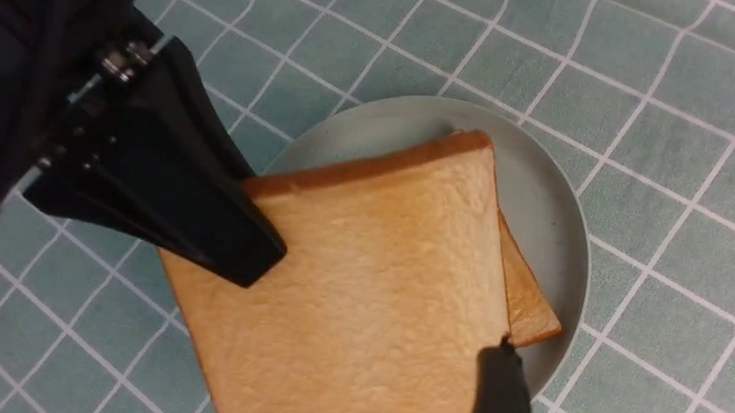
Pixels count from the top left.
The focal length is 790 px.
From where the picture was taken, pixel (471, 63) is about 45.3 cm away.
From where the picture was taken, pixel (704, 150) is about 39.5 cm away.
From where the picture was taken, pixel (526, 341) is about 36.1 cm away.
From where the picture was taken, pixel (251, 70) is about 49.2 cm away.
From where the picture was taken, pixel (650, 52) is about 41.5 cm away.
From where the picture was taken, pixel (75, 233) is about 47.8 cm away.
